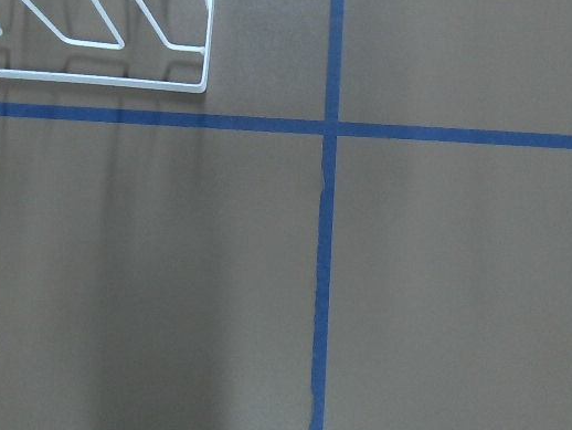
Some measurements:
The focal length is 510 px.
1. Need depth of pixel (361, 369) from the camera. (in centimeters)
35.1 cm
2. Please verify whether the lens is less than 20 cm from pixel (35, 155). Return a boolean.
false
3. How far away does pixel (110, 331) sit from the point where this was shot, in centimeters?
34.6 cm
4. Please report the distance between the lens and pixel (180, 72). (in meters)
0.359 m
